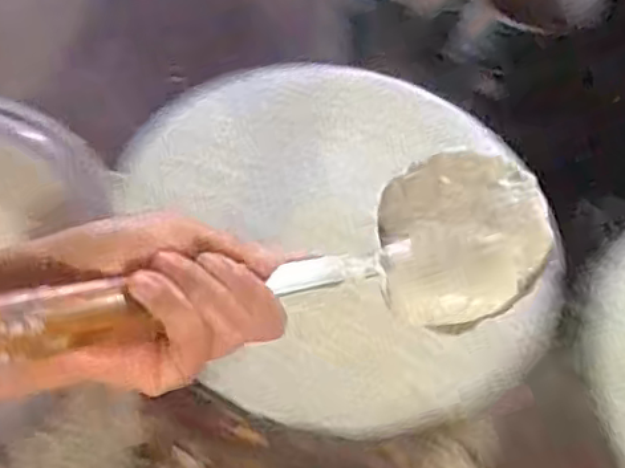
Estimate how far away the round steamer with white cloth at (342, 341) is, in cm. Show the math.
Opposite edges: (118, 163), (522, 163)
Physical span ~ 37.3 cm
Apparent span = 522 - 118 = 404 px
Focal length ~ 780 px
Distance = focal length * physical span / apparent span = 780 * 37.3 / 404 = 72.0 cm
